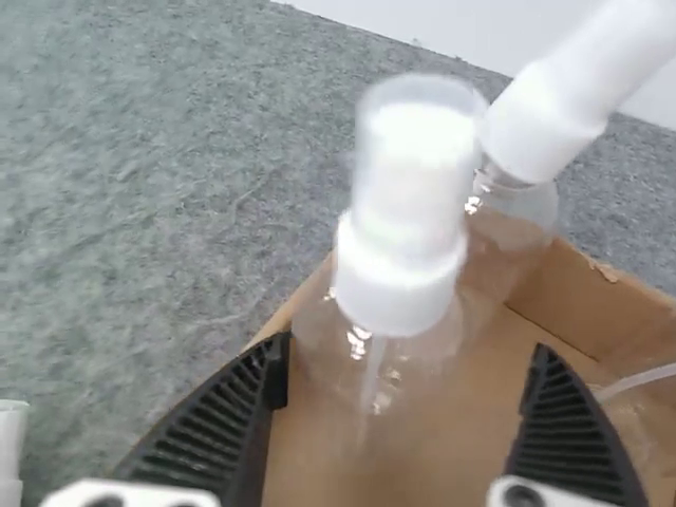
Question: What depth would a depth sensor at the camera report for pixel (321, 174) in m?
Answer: 0.256

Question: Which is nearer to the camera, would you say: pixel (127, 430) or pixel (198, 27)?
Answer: pixel (127, 430)

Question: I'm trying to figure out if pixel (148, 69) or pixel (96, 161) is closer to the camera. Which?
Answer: pixel (96, 161)

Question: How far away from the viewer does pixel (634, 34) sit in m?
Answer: 0.088

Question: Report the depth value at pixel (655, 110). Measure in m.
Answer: 0.303

